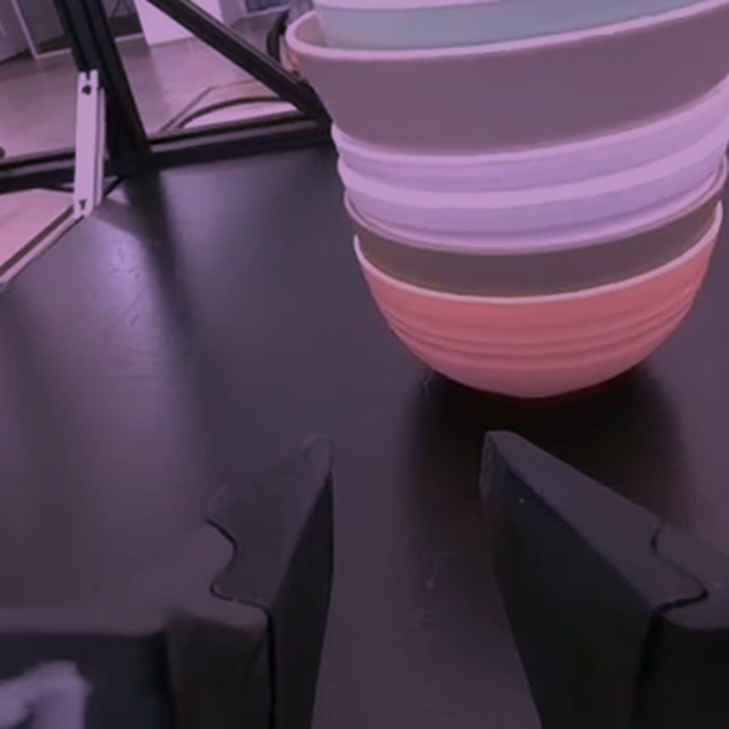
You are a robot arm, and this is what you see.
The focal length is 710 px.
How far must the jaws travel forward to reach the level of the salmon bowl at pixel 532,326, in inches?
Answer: 5.8
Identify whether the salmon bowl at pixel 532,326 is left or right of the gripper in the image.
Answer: right
